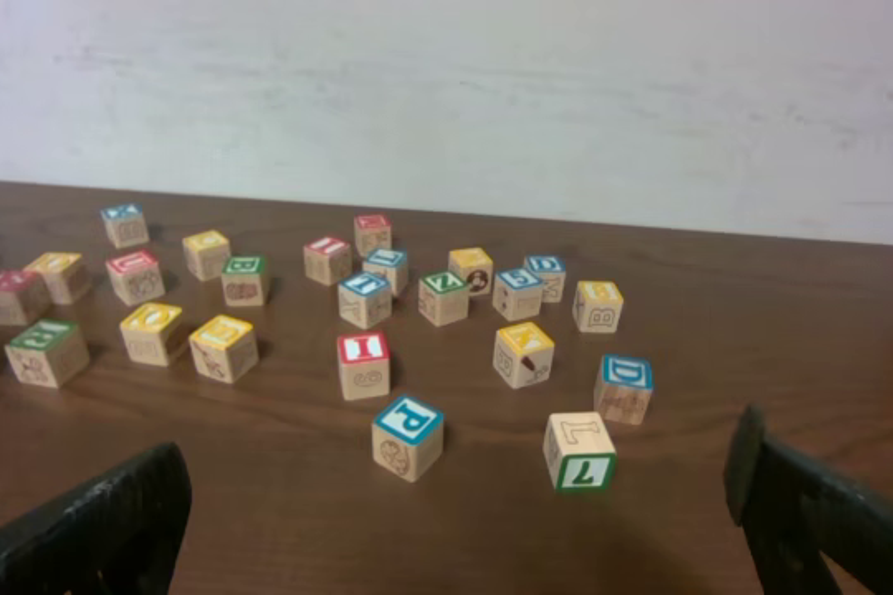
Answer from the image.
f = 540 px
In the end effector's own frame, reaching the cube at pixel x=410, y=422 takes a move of 2.5 cm to the left, 11.3 cm down and 16.6 cm forward.
